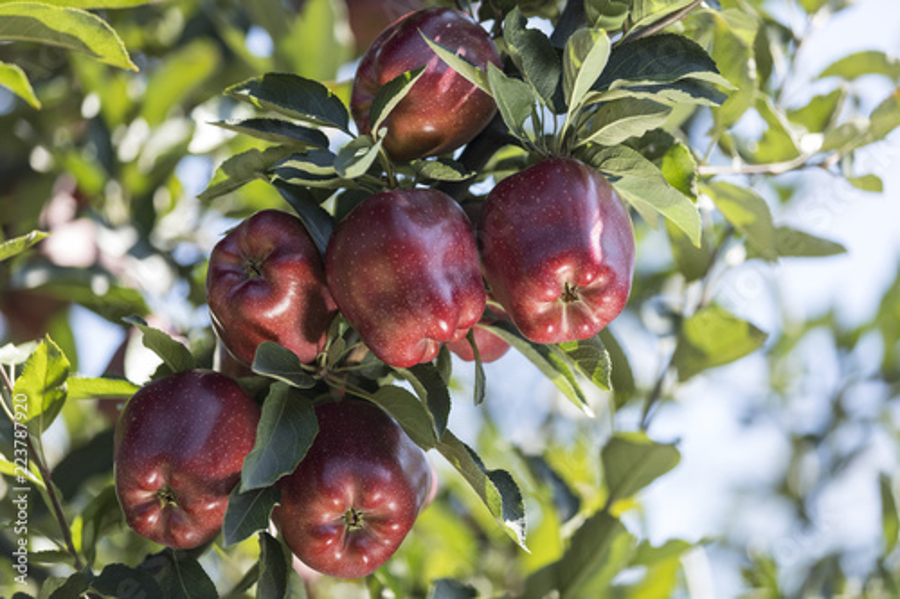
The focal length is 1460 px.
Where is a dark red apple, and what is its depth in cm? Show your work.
Pixel: (558, 250)
Opposite edges: (544, 160), (571, 339)
Size in pixels = √((571 - 544)² + (339 - 160)²) = 181 px
Physical size ≈ 8.4 cm
Depth = focal length · physical size / size in pixels = 1460 · 8.4 / 181 = 67.8 cm
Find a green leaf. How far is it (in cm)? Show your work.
Pixel: (294, 99)
Opposite edges: (227, 89), (348, 114)
Size in pixels = √((348 - 227)² + (114 - 89)²) = 124 px
Physical size ≈ 5.9 cm
Depth = focal length · physical size / size in pixels = 1460 · 5.9 / 124 = 69.5 cm
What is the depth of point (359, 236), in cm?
67.4
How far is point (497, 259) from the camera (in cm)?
69.0
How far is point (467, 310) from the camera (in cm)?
67.6
